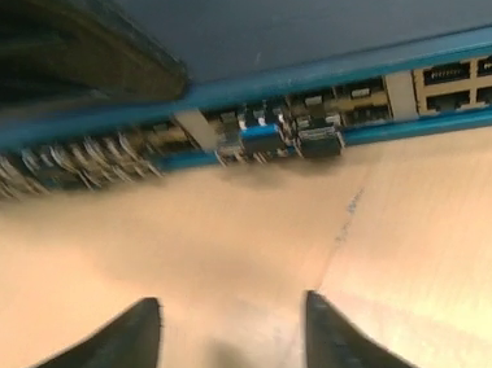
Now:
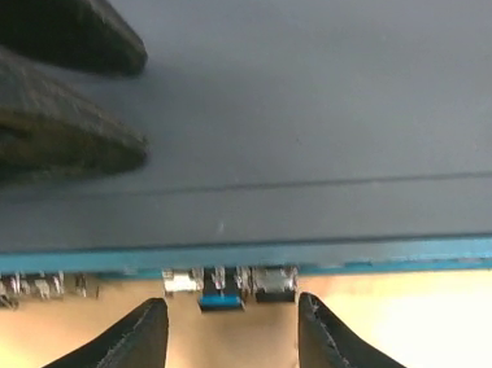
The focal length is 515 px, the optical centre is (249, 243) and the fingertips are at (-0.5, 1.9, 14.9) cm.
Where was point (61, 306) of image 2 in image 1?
[134, 194]
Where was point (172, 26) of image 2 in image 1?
out of view
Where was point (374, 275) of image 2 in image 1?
[425, 135]
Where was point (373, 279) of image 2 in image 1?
[424, 139]
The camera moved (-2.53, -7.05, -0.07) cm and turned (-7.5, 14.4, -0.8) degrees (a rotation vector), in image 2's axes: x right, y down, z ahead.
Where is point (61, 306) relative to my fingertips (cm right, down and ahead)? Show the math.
Same point in image 1: (134, 194)
Lens distortion: small
Without the rotation = (134, 194) rotated by (7.5, -14.4, 0.8) degrees = (-17, 113)
Disparity in y = 113 - 306 = -193 px
Pixels from centre = 113 - 243 = -130 px
Depth = (focal length · move down - pixels from centre · move ahead) / disparity = (515 · (-7.05) - (-130) · (-0.07)) / (-193) = (-3630.75 - 9.1) / (-193) = -3639.85 / (-193) = 18.9 cm
Right of the camera = (x - centre x) · depth / focal length = (61 - 249) · 18.9 / 515 = -6.9 cm
Down from the camera = (y - centre y) · depth / focal length = (306 - 243) · 18.9 / 515 = 2.3 cm
From the fingertips = (right, down, depth) - fingertips = (-6.9, 2.3, 18.9) - (-0.5, 1.9, 14.9) = (-6.4, 0.4, 4.0) cm
Would closing now pinch that exact spot? no
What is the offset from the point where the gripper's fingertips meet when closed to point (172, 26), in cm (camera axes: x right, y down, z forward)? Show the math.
Same point in image 1: out of view, so can't triangulate
Estimated depth ≈ 15.2 cm
Right of the camera = (x - centre x) · depth / focal length = (172 - 249) · 15.2 / 515 = -2.3 cm
Down from the camera = (y - centre y) · depth / focal length = (26 - 243) · 15.2 / 515 = -6.4 cm
From the fingertips = (right, down, depth) - fingertips = (-2.3, -6.4, 15.2) - (-0.5, 1.9, 14.9) = (-1.8, -8.3, 0.3) cm
Would closing now pinch that exact spot? no
